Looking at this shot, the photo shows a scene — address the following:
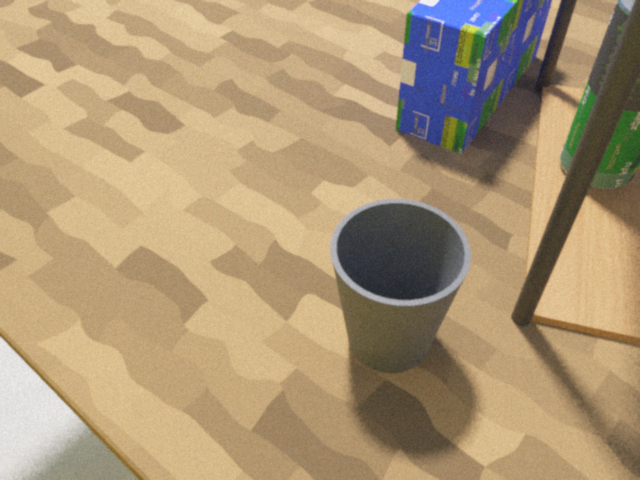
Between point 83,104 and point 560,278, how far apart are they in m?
0.411

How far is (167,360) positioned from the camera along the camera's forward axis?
14.07 inches

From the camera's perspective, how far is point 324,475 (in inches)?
12.27

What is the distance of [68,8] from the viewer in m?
0.638

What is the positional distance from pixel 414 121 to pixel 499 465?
268 mm

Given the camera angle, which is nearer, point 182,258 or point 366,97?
point 182,258

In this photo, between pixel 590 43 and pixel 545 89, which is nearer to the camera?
pixel 545 89

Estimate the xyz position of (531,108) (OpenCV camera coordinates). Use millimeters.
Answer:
(179, -111, 512)

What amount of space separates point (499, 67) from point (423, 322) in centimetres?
25.3

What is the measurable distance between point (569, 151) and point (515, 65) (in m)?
0.110

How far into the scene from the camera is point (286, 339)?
366mm

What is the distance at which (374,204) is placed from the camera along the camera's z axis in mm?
324

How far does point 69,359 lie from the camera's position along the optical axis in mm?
359

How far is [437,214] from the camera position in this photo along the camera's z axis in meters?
0.319

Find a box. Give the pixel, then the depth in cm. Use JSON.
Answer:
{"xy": [463, 64], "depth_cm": 42.1}

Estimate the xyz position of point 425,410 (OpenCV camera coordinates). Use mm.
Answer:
(58, 94, 334)

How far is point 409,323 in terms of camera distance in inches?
11.67
